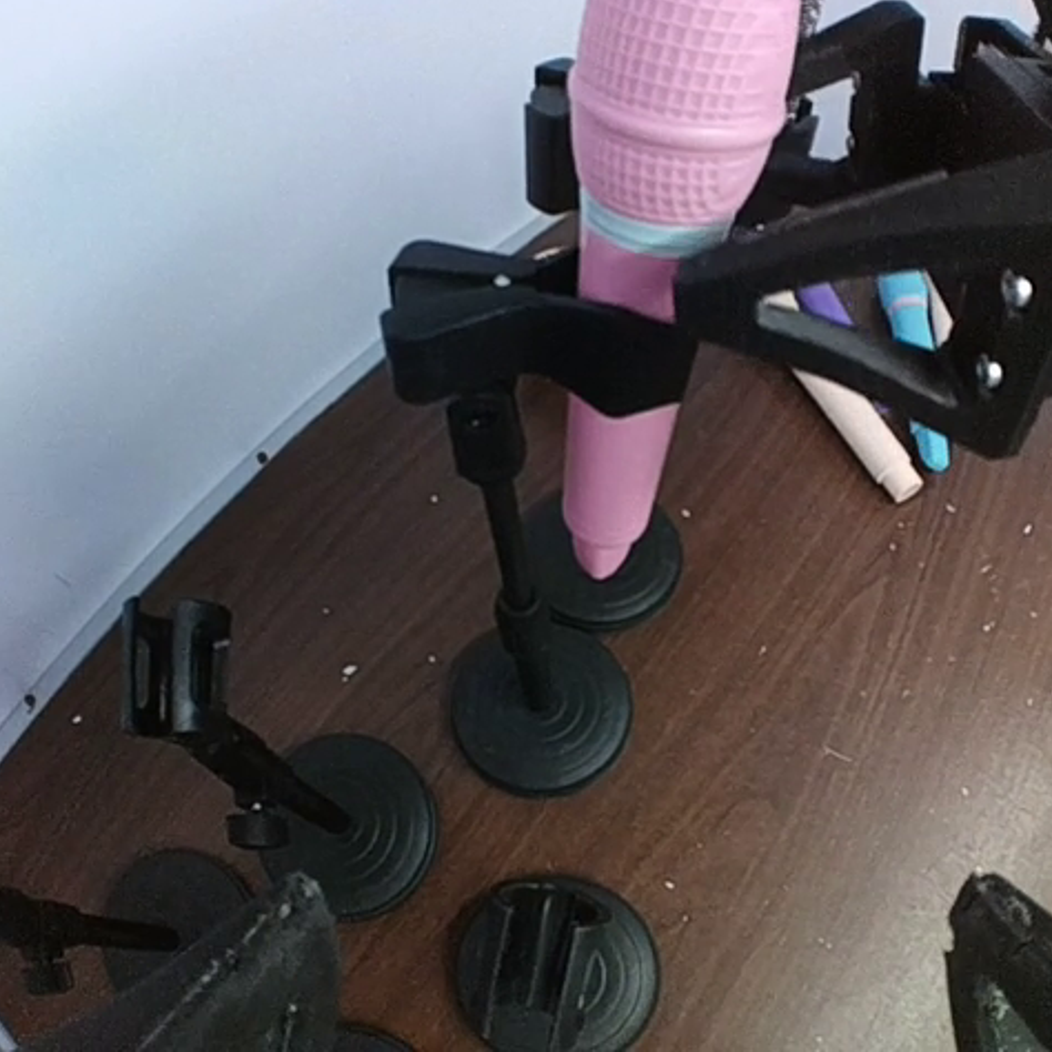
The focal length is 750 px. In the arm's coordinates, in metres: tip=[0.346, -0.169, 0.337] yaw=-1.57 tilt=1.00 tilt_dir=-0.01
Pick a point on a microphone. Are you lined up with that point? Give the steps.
Microphone: at (651, 254)
Spot straight below the gripper: (631, 962)
Offset right in the image ≈ 0.000 m
Offset up in the image ≈ 0.132 m
Image right, in the arm's axes = (cos(yaw), sin(yaw)) = (cos(-1.57), sin(-1.57)) = (0.001, -1.000)
Image up, in the arm's axes = (-sin(yaw), cos(yaw)) = (1.000, 0.001)
Move = offset right · image right + offset up · image up = 0.000 · (0.001, -1.000) + 0.132 · (1.000, 0.001) = (0.132, 0.000) m
New position = tip + move = (0.346, -0.169) + (0.132, 0.000) = (0.478, -0.169) m
Distance to move = √(0.132² + 0.000²) = 0.132 m
Lined up (within 0.02 m)? 0.132 ≥ 0.02, so no
